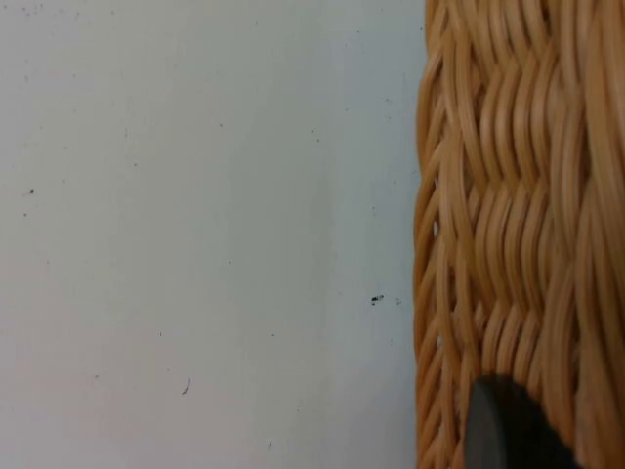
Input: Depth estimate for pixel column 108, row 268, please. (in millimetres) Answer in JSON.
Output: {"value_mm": 202}
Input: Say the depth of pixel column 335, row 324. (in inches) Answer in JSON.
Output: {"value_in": 10.0}
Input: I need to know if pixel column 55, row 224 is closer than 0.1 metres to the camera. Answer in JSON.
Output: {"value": false}
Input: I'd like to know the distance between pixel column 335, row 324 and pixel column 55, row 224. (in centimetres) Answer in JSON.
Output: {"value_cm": 11.8}
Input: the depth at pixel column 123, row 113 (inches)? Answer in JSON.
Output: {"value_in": 8.0}
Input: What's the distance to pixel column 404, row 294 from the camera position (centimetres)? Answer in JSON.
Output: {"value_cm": 27.6}
